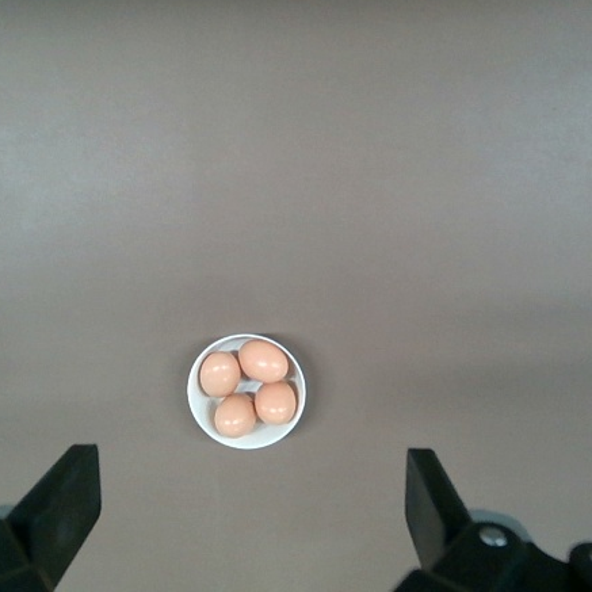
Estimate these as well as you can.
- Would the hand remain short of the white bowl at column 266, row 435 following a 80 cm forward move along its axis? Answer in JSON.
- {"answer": false}
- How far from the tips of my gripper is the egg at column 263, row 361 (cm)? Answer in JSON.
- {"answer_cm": 36.1}
